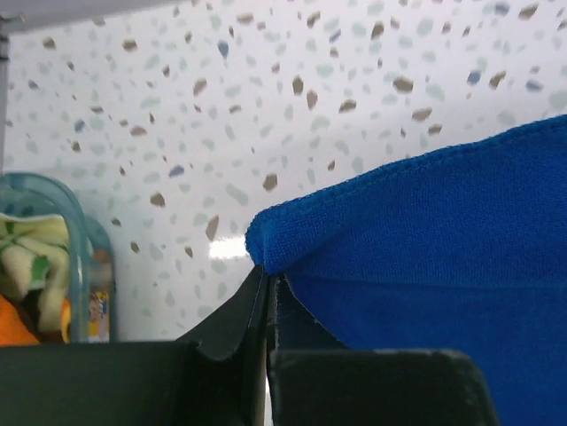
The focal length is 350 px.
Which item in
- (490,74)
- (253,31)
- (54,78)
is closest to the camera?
(490,74)

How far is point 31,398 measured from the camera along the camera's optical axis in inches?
1.19

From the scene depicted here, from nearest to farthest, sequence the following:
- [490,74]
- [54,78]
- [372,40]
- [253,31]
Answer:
1. [490,74]
2. [372,40]
3. [253,31]
4. [54,78]

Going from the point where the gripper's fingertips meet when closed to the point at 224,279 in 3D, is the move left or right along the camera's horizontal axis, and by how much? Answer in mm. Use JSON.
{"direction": "left", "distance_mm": 60}

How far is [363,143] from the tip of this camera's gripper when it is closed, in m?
0.252

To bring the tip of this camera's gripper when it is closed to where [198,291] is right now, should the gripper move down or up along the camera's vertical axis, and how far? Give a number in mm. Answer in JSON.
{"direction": "down", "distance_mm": 56}

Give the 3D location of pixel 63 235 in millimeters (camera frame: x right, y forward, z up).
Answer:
(-248, 375, -22)

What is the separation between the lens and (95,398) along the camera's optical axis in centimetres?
3.0

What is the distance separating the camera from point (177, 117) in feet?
1.316

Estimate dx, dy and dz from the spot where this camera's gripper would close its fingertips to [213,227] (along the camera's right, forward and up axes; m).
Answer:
(-0.073, 0.227, 0.012)

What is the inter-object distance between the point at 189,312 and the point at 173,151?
0.181 meters

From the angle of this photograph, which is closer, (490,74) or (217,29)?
(490,74)

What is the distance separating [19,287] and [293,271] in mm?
313

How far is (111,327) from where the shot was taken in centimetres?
36.4

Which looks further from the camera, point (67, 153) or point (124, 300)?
point (67, 153)

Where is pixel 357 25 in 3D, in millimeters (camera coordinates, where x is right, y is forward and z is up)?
(76, 382, 212)

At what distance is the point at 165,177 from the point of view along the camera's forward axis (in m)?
0.393

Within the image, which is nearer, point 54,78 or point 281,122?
point 281,122

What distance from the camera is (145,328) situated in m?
0.371

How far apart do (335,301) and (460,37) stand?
1.157 ft

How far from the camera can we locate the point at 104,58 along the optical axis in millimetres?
429

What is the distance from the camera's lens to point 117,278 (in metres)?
0.384

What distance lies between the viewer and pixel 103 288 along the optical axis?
353 millimetres

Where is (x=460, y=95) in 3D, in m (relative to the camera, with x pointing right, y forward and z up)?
(0.176, 0.353, 0.124)

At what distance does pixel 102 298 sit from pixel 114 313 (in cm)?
3.6

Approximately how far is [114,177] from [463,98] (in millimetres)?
395

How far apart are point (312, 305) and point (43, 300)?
1.004ft
